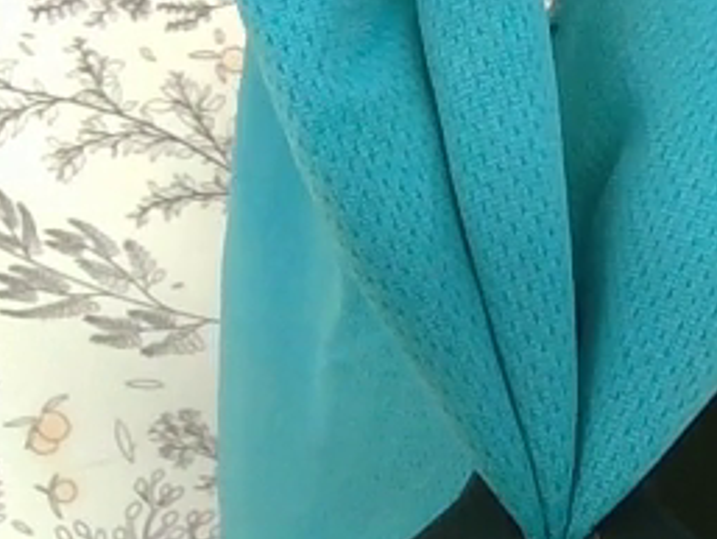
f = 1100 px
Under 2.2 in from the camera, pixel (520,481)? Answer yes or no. No
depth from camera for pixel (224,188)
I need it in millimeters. 379 mm
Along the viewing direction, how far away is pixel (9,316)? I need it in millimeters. 369 mm
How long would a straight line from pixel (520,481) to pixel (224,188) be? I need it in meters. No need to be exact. 0.29 m
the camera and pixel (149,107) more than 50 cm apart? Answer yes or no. No
